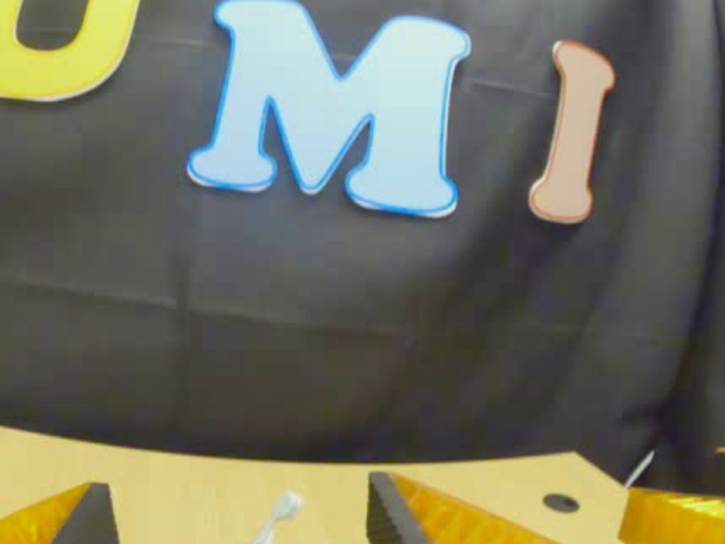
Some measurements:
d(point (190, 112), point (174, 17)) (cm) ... 18
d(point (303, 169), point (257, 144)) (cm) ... 8
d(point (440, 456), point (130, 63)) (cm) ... 89
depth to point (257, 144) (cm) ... 74
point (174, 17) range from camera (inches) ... 27
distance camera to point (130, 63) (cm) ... 68
